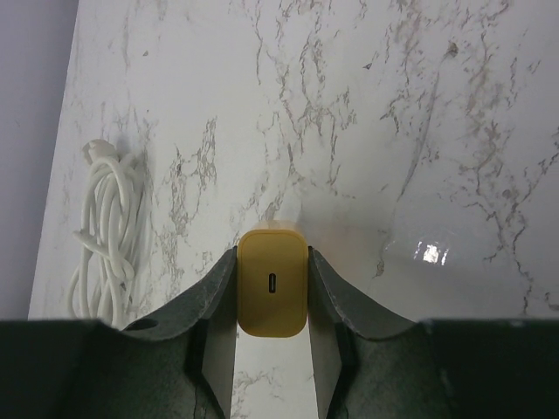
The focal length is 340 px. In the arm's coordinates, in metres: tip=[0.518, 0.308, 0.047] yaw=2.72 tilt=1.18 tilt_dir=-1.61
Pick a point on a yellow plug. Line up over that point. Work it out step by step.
Yellow plug: pixel (272, 252)
Spot straight below the gripper: (317, 259)
Offset right in the image ≈ 0.014 m (measured parallel to the ground, though from here the point appears left of the landing spot)
Offset up in the image ≈ 0.001 m
Image right, in the arm's axes = (cos(yaw), sin(yaw)) = (cos(2.72), sin(2.72)) = (-0.912, 0.409)
Image up, in the arm's axes = (-sin(yaw), cos(yaw)) = (-0.409, -0.912)
Move = offset right × image right + offset up × image up = 0.014 × (-0.912, 0.409) + 0.001 × (-0.409, -0.912) = (-0.013, 0.005) m
New position = tip + move = (0.518, 0.308) + (-0.013, 0.005) = (0.505, 0.313) m
Length of the move = √((-0.013)² + 0.005²) = 0.014 m
Lined up before the move (within 0.02 m)? 0.014 < 0.02, so yes
